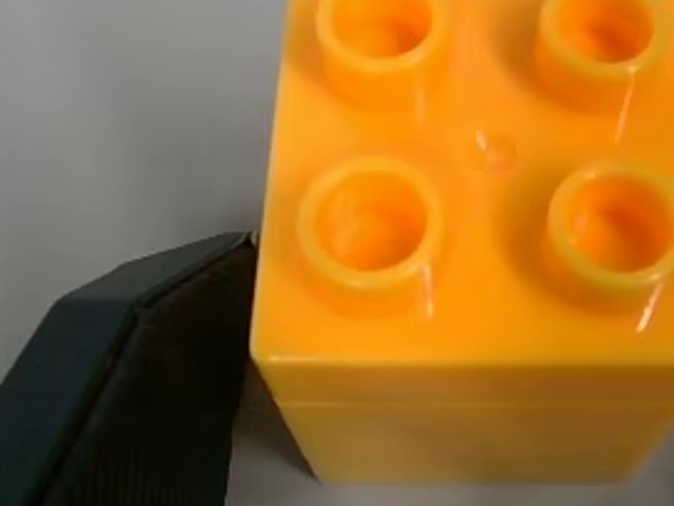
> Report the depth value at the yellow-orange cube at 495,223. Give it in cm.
I'd estimate 7.4 centimetres.
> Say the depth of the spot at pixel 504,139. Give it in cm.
About 7.7 centimetres.
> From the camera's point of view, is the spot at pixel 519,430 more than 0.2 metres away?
No
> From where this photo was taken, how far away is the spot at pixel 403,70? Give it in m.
Maybe 0.076 metres.
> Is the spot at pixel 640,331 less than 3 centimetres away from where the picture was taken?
No
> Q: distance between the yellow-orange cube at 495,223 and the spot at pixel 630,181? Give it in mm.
Roughly 11 millimetres in a straight line.
